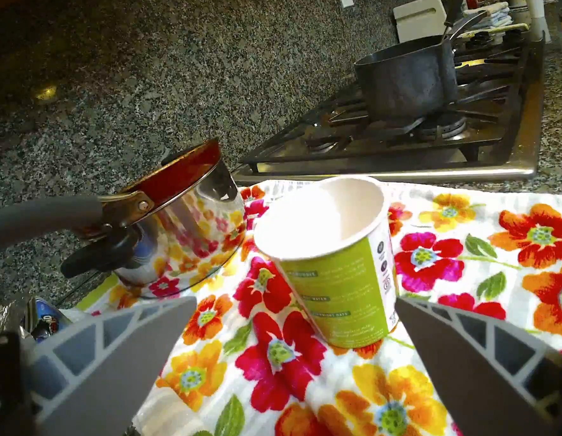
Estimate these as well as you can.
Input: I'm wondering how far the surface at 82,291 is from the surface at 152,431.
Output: 0.365 meters.
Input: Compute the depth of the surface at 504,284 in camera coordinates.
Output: 0.193 meters.
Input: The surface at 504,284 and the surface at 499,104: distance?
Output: 0.308 meters.
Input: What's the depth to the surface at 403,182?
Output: 0.369 meters.
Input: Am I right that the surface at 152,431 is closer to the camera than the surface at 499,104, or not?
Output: Yes.
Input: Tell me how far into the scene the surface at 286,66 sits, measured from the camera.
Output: 0.789 meters.
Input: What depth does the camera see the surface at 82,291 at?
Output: 0.472 meters.
